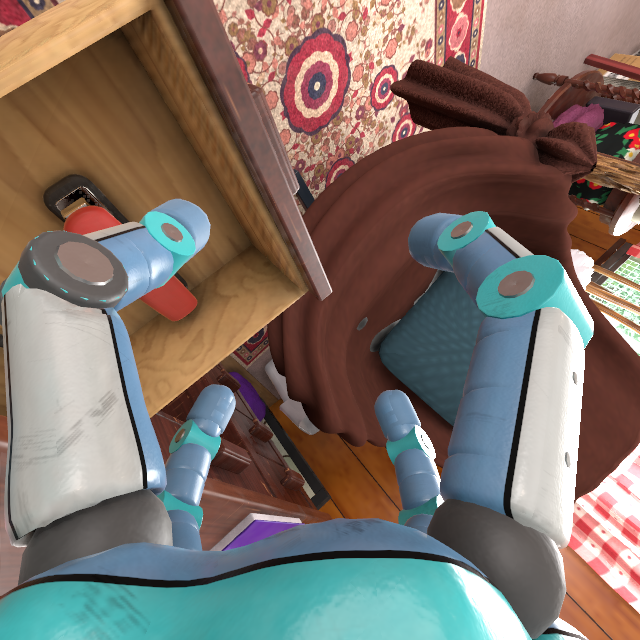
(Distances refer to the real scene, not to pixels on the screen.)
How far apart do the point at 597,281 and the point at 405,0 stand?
154.4 cm

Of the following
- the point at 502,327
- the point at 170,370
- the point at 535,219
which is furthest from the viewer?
the point at 535,219

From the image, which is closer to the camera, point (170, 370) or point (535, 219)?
point (170, 370)

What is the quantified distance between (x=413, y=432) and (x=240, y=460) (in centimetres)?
44.8

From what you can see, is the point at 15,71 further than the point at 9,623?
Yes

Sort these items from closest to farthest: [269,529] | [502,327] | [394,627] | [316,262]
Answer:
[394,627], [502,327], [316,262], [269,529]

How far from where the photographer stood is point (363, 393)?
0.922m

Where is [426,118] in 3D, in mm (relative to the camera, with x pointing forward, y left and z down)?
(878, -270, -511)

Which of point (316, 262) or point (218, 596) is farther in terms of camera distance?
point (316, 262)

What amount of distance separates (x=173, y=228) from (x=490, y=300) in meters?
0.073

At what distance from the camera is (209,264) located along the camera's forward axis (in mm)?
385

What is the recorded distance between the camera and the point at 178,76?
20.1cm

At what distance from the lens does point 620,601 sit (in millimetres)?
1128

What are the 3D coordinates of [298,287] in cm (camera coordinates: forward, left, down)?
(34.7, 2.2, -3.3)

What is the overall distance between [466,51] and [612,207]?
821mm

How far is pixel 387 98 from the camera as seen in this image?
114.5cm

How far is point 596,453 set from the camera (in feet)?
2.961

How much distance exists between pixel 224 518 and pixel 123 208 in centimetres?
37.2

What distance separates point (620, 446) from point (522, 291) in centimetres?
116.5

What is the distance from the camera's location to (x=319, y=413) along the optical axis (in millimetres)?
731

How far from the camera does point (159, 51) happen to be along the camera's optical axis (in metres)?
0.199

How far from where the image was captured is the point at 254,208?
0.888ft

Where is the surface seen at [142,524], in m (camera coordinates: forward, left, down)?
(0.042, 0.022, 0.025)
